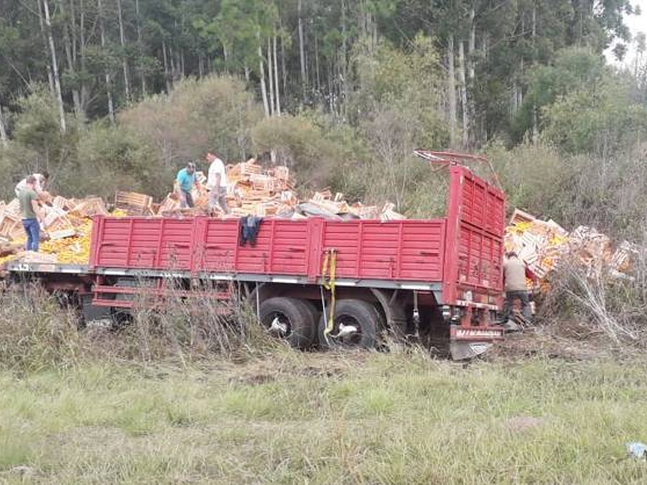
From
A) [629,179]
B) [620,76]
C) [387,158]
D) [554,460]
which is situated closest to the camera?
[554,460]

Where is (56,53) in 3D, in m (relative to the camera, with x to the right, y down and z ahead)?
(-15.00, -10.59, 37.86)

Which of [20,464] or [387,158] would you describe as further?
[387,158]

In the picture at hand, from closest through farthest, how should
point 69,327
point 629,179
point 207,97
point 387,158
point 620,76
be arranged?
point 69,327, point 629,179, point 387,158, point 207,97, point 620,76

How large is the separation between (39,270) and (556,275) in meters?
8.70

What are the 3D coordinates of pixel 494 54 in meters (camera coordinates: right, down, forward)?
(8.73, -9.61, 35.28)

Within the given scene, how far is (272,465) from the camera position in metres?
4.32

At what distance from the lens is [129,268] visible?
10.7 meters

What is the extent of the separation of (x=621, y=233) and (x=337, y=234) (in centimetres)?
775

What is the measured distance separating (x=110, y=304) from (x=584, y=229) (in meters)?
9.61

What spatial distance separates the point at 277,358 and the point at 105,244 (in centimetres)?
429

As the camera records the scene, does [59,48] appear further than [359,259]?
Yes

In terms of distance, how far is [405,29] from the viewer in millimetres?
33919

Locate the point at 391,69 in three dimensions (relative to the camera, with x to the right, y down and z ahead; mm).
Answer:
(2789, -7166, 28370)

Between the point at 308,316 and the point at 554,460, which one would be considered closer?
the point at 554,460

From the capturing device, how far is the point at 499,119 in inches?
1382

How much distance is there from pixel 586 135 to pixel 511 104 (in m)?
12.8

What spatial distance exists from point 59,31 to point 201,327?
3410 centimetres

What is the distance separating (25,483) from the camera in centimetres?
406

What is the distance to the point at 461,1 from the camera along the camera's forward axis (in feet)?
104

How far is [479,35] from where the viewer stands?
114ft

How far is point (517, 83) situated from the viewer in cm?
3586

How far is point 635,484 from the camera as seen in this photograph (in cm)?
375
